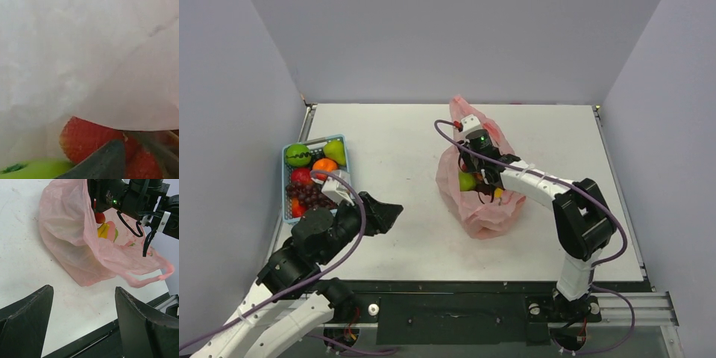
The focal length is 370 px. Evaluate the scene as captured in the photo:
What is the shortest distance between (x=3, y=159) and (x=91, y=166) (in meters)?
0.155

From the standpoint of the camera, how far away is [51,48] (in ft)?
0.816

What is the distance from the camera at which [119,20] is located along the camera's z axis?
238 millimetres

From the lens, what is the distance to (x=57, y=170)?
0.194 m

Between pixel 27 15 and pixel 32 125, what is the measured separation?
70 millimetres

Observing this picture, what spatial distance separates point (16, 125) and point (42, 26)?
6.6cm

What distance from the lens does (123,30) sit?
236 millimetres

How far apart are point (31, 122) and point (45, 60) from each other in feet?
0.132

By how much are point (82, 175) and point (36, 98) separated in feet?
0.478

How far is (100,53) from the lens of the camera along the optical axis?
0.238 m

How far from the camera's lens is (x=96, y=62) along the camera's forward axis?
23.8 cm

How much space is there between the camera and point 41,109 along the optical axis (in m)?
0.248

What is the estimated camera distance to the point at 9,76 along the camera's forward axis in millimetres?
254

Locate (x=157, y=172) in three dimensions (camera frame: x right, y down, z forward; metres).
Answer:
(0.036, 0.045, 0.196)

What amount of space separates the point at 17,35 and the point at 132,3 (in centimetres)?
7.6

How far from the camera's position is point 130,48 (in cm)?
23.2

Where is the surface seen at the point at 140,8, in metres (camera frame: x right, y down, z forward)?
(0.032, -0.052, 0.235)

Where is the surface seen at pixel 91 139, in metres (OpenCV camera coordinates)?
(0.002, 0.026, 0.197)
